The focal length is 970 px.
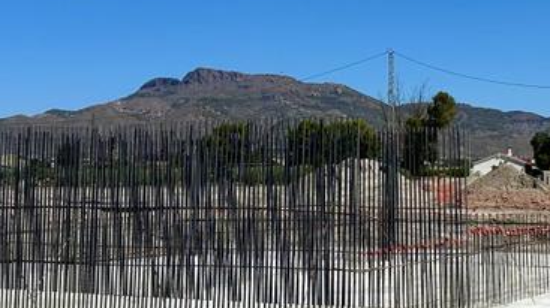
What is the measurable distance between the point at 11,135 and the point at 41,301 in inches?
83.7

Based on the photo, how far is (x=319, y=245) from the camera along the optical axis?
33.2 ft

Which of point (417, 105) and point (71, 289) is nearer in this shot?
point (71, 289)

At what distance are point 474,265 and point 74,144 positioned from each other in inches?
233

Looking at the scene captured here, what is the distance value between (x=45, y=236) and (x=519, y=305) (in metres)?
6.13

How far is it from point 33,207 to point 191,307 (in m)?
2.49

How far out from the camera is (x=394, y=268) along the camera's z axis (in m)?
12.1

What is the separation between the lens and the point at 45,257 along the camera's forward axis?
39.8 feet

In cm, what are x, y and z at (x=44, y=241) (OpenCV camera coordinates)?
(-273, 103, 1204)

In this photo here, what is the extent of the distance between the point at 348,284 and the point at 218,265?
4.95 ft

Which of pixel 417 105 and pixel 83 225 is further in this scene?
pixel 417 105

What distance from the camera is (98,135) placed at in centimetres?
1184

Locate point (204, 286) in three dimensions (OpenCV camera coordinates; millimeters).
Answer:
(-758, 1451, 10973)

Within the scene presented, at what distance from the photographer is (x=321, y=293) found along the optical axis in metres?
10.2

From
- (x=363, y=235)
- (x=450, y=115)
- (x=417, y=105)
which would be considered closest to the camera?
(x=363, y=235)

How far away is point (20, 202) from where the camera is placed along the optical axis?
40.3 feet

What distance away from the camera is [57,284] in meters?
12.0

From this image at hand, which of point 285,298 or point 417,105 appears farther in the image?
point 417,105

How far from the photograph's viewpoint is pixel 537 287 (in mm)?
14588

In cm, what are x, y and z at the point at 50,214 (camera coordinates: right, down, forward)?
(-267, 71, 1206)

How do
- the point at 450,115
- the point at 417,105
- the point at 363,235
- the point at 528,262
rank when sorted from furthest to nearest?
1. the point at 450,115
2. the point at 417,105
3. the point at 528,262
4. the point at 363,235

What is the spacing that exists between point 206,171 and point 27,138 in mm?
2754

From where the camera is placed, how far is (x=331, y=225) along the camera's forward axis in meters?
10.00
